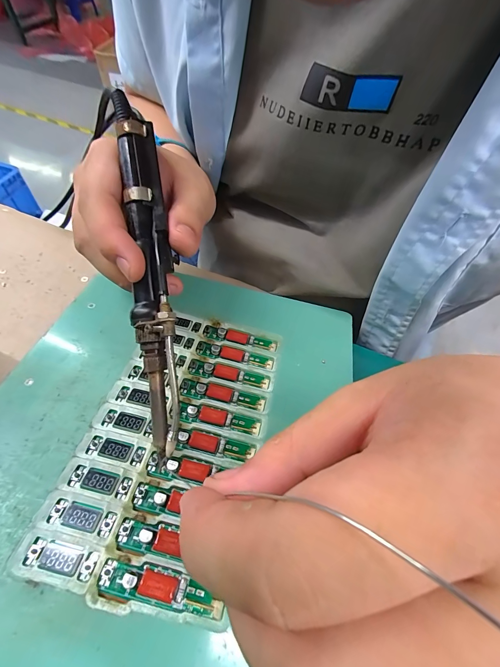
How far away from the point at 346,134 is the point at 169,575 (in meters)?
0.265

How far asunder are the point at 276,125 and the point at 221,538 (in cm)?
23.7

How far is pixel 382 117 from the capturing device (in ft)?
0.598

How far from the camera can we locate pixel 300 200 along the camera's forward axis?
0.812 ft

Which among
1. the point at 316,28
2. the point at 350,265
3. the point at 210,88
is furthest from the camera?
the point at 350,265

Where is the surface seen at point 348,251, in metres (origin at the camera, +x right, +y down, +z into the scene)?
(0.083, -0.069, 0.257)

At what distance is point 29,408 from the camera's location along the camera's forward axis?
0.588 ft

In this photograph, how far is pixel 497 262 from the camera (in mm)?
193

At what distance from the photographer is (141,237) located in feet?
0.561

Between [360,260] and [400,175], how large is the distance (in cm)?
6.7

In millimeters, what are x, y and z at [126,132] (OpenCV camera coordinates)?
(-69, -112, 170)

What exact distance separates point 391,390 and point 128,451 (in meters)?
0.143

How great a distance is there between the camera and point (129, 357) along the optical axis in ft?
0.691

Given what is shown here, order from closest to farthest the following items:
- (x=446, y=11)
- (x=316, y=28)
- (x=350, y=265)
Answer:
1. (x=446, y=11)
2. (x=316, y=28)
3. (x=350, y=265)

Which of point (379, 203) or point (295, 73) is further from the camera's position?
point (379, 203)

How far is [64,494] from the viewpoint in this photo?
15.4 centimetres

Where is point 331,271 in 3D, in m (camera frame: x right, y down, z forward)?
(0.070, -0.053, 0.263)

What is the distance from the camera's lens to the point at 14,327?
9.99 inches

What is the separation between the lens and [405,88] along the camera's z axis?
0.545 ft

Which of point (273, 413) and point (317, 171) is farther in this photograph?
point (317, 171)

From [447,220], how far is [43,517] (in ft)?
0.860

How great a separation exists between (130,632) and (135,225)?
0.621ft
